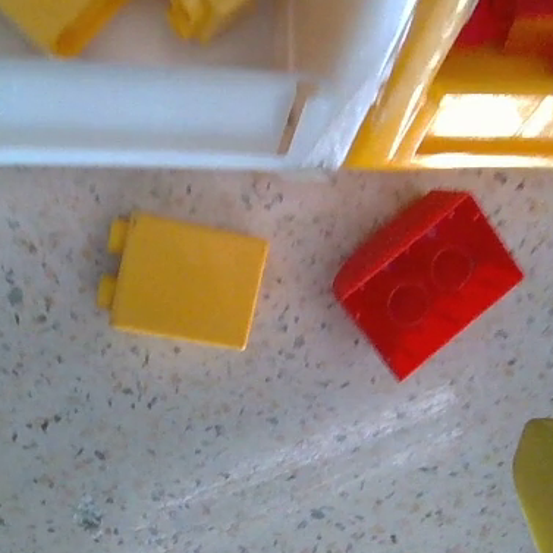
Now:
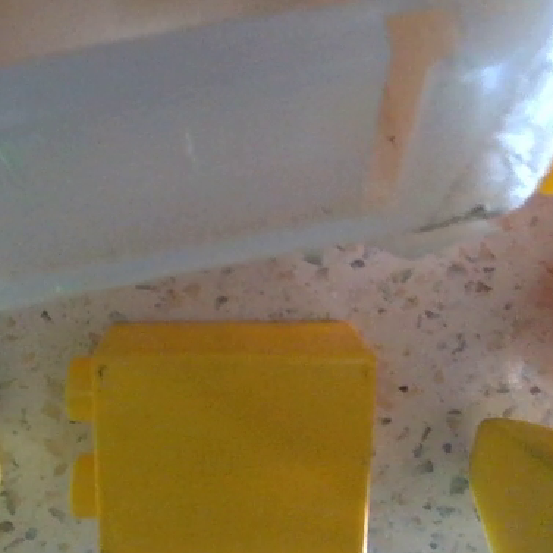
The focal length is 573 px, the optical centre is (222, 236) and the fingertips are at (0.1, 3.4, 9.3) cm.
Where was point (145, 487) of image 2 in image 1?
[143, 287]
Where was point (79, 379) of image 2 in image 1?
[118, 227]
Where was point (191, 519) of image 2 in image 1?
[163, 309]
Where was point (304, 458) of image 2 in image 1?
[225, 285]
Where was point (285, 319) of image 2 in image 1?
[224, 227]
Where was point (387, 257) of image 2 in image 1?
[284, 206]
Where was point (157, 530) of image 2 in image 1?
[144, 312]
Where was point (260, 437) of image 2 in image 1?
[205, 271]
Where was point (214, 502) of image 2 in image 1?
[177, 302]
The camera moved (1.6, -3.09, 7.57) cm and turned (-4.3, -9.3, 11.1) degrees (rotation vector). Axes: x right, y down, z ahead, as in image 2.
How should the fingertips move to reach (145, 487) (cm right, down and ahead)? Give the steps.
Match in image 1: (143, 287)
Lens distortion: small
Without the rotation = (143, 287) rotated by (4.3, 9.3, -11.1) degrees = (243, 249)
Shift in y = 249 − 487 = -238 px
Pixels from centre = 249 − 236 = 13 px
Depth = (focal length × move down − pixels from centre × move ahead) / shift = (573 × (-3.09) − 13 × 7.57) / (-238) = (-1770.57 − 98.41) / (-238) = -1868.98 / (-238) = 7.9 cm
Right of the camera = (x − centre x) × depth / focal length = (145 − 222) × 7.9 / 573 = -1.1 cm
Down from the camera = (y − centre y) × depth / focal length = (487 − 236) × 7.9 / 573 = 3.5 cm
Offset = (right, down, depth) − fingertips = (-1.1, 3.5, 7.9) − (0.1, 3.4, 9.3) = (-1.2, 0.1, -1.4) cm
Between the fingers? yes
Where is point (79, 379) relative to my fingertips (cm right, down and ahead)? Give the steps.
Match in image 1: (118, 227)
Lens distortion: small
Without the rotation = (118, 227) rotated by (4.3, 9.3, -11.1) degrees = (208, 196)
Shift in y = 196 − 379 = -183 px
Pixels from centre = 196 − 236 = -40 px
Depth = (focal length × move down − pixels from centre × move ahead) / shift = (573 × (-3.09) − (-40) × 7.57) / (-183) = (-1770.57 − (-302.8)) / (-183) = -1467.77 / (-183) = 8.0 cm
Right of the camera = (x − centre x) × depth / focal length = (79 − 222) × 8.0 / 573 = -2.0 cm
Down from the camera = (y − centre y) × depth / focal length = (379 − 236) × 8.0 / 573 = 2.0 cm
Offset = (right, down, depth) − fingertips = (-2.0, 2.0, 8.0) − (0.1, 3.4, 9.3) = (-2.1, -1.4, -1.3) cm
Between the fingers? no
